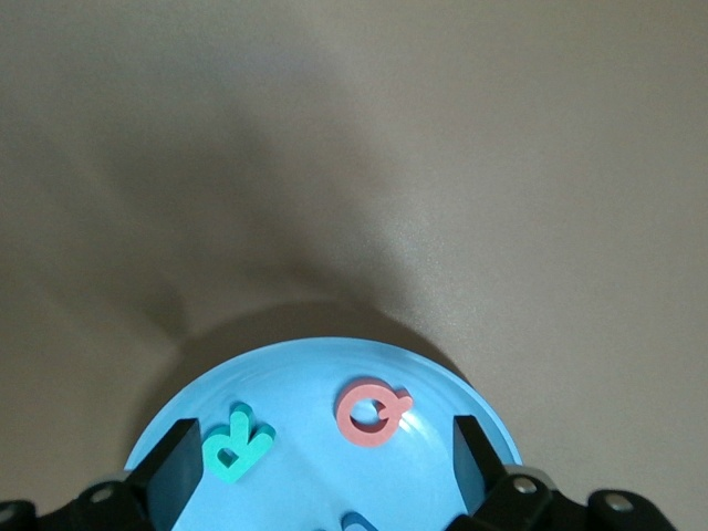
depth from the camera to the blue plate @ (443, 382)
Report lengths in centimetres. approximately 19.7 cm
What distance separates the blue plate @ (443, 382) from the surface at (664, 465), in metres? approximately 0.148 m
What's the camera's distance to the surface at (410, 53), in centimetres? approximately 19.3 cm
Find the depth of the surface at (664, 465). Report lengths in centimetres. approximately 23.6 cm
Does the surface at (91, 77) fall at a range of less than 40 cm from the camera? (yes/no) yes
